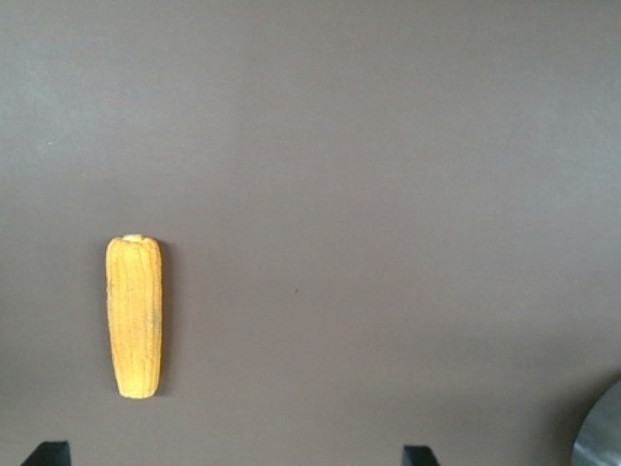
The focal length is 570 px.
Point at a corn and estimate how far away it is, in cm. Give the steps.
Position in the image: (134, 258)
Edge pixels: (133, 235), (133, 398)
Span in the image = 398 - 235 = 163 px
Physical span ≈ 15.6 cm
Distance = focal length · physical span / span in the image = 570 · 15.6 / 163 = 54.6 cm
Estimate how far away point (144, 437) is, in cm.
57.6
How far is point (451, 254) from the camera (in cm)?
54.4
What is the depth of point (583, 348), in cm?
55.0
